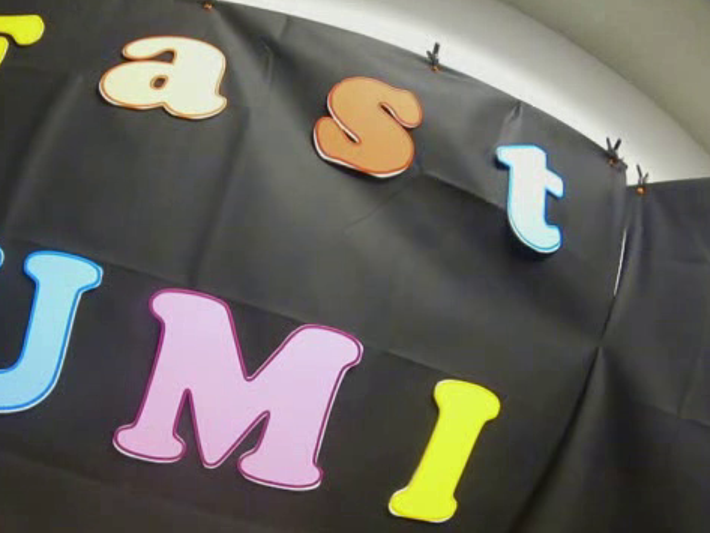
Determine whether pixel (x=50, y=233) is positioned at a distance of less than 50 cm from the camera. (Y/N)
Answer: N
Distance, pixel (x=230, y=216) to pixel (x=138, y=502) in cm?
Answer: around 54.2 cm
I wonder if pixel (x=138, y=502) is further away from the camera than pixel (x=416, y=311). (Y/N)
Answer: N
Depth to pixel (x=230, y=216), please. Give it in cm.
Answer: around 77.0 cm
